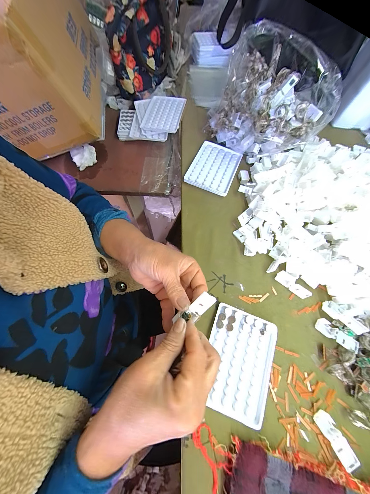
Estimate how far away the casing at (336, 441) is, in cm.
22.1
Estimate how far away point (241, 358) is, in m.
0.242
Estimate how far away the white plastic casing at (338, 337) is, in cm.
26.6
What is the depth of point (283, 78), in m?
0.283
